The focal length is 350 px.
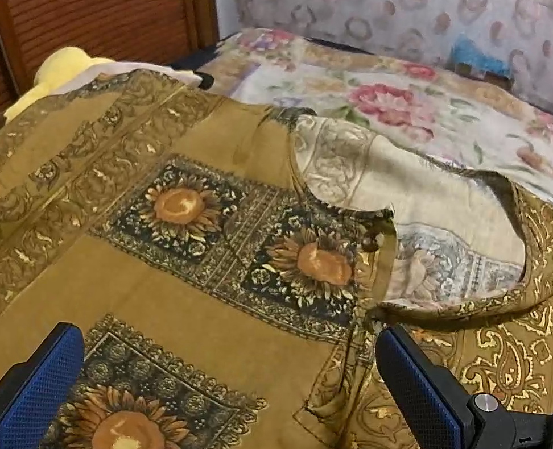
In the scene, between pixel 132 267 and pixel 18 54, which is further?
pixel 18 54

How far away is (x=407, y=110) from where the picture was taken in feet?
2.954

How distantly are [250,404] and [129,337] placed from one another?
6.8 cm

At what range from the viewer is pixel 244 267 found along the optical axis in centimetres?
18.6

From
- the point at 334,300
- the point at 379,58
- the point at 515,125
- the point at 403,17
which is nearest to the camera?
the point at 334,300

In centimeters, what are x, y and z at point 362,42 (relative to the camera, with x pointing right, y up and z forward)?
(51.1, 101.7, 175.4)

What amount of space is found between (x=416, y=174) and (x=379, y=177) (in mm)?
28

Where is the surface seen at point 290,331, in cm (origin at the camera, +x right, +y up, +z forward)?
(0.7, -5.0, 15.9)

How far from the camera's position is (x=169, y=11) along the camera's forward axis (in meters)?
0.969

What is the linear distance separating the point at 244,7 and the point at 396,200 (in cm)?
212.8

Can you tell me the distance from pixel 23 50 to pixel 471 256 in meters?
0.905

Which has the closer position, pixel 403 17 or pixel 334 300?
pixel 334 300

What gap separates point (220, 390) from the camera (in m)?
0.138

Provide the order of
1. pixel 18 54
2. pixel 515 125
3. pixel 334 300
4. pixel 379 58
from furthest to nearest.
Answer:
pixel 379 58
pixel 515 125
pixel 18 54
pixel 334 300

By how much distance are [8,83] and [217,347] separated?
0.854 meters

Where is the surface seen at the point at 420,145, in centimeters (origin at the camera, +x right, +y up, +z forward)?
(34.5, 18.3, 76.7)

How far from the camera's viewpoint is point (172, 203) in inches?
8.60

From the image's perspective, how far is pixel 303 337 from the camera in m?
0.156

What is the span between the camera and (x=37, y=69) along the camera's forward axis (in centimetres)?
63.6

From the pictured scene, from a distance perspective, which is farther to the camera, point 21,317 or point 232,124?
point 232,124

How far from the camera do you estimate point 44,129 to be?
225 millimetres

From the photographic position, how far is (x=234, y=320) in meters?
0.164

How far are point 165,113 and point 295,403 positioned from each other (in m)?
0.238
